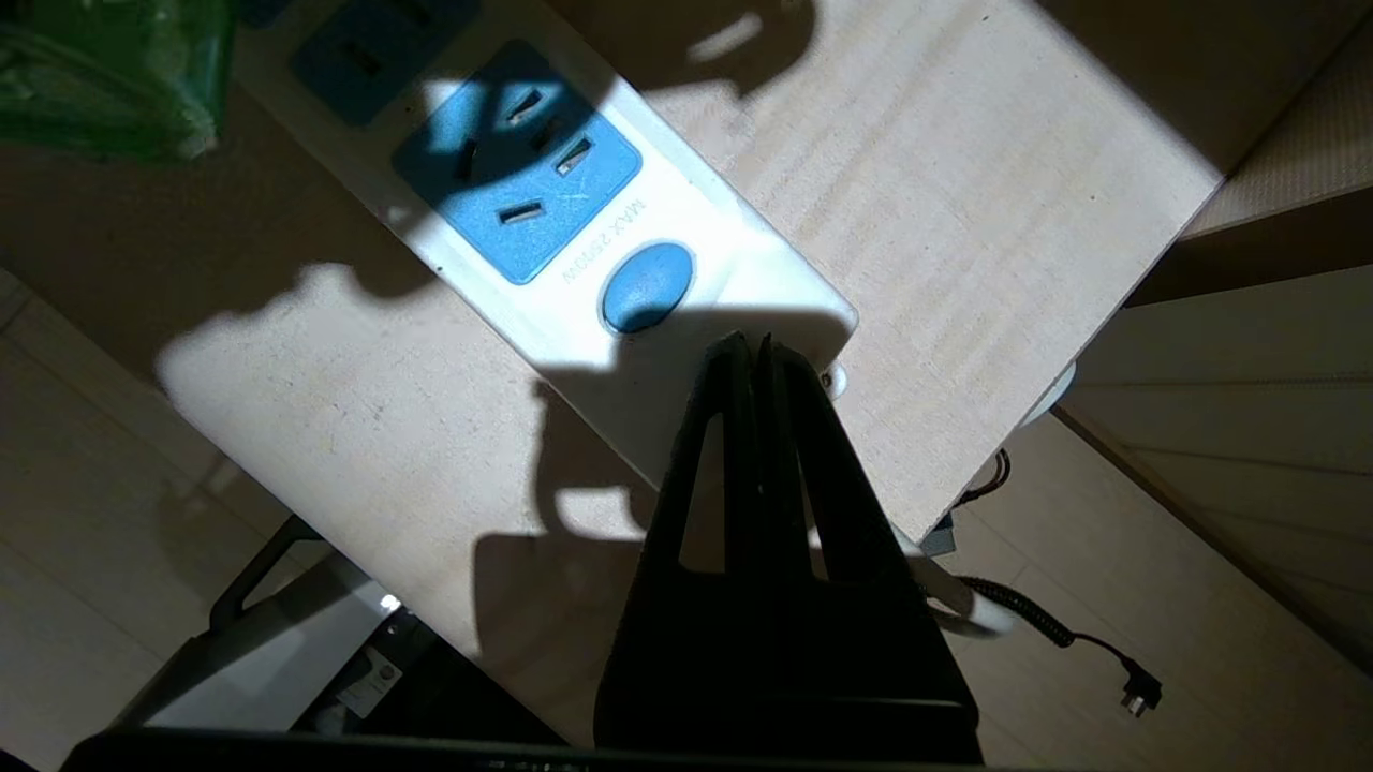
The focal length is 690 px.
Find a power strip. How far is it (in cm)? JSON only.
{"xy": [602, 237], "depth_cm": 14.2}
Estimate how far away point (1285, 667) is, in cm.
96.6
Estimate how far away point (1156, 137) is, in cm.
17.7
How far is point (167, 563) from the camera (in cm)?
90.8
